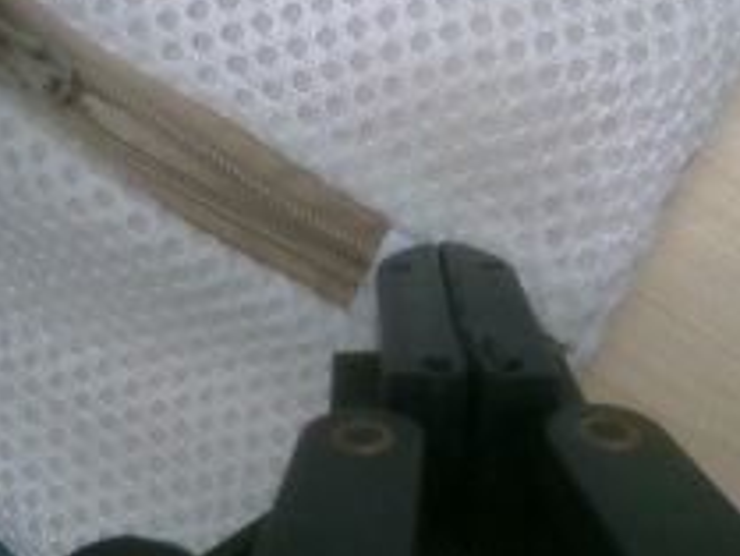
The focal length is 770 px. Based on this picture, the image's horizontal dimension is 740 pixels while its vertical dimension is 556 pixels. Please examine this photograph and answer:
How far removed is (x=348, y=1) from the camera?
10.9cm

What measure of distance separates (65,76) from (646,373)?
0.315 feet

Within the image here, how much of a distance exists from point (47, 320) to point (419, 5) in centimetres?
7.3

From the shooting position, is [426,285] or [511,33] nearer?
[426,285]

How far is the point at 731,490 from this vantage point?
4.39 inches

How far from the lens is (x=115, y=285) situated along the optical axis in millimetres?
116

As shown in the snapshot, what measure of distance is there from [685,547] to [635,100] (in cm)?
7.3

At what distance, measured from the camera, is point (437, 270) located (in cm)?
8.6

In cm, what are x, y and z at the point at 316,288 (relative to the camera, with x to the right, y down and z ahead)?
(-0.8, 0.1, 11.1)

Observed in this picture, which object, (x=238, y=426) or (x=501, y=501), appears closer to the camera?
(x=501, y=501)

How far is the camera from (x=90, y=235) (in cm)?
11.5

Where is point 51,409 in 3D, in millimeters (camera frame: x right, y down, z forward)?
(-49, 20, 117)

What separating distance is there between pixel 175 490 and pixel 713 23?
9.7 centimetres

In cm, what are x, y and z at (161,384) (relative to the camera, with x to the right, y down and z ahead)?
(-3.1, 1.6, 11.5)

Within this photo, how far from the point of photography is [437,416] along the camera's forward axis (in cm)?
6.1

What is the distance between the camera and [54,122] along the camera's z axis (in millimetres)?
114

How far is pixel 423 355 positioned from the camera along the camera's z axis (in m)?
0.064

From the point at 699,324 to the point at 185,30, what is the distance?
8.6 centimetres

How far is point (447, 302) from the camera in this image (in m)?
0.076

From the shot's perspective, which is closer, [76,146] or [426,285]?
[426,285]

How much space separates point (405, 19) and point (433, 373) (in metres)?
0.064
